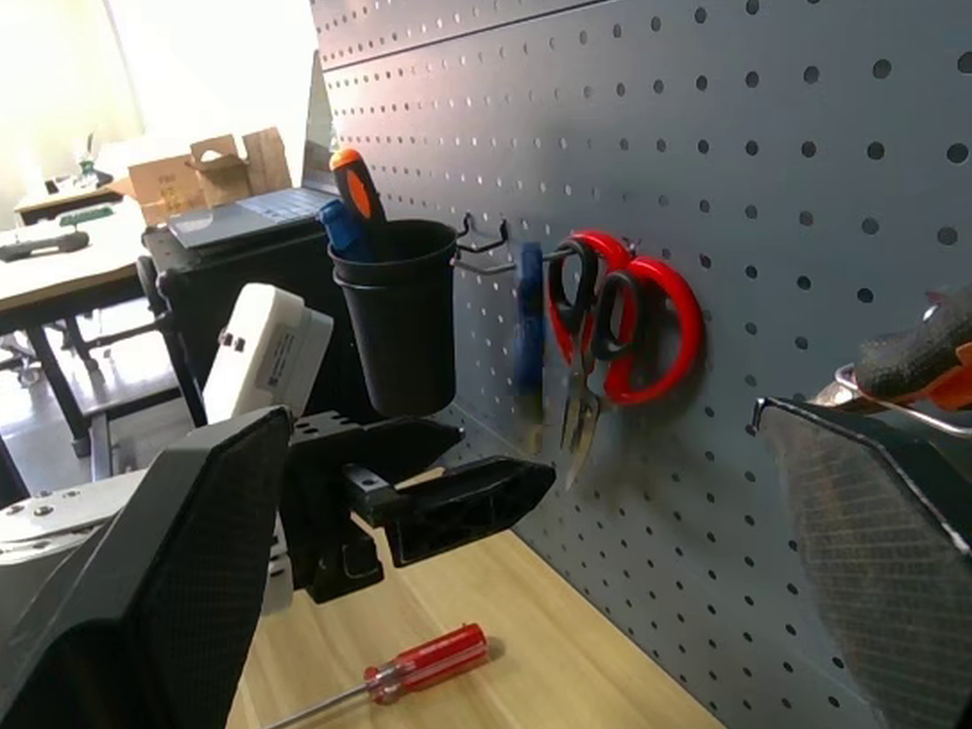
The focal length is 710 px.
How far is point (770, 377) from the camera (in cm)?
27.9
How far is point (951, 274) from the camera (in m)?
0.206
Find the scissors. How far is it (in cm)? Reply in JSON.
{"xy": [629, 282], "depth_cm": 31.4}
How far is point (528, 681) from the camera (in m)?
0.447
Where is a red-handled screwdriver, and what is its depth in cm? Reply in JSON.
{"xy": [453, 652], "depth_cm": 46.6}
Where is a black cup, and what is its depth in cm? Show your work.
Pixel: (398, 300)
Opposite edges: (351, 318), (451, 318)
Apparent size = 451 - 351 = 100 px
Actual size ~ 6.3 cm
Distance = focal length * actual size / apparent size = 710 * 6.3 / 100 = 44.7 cm
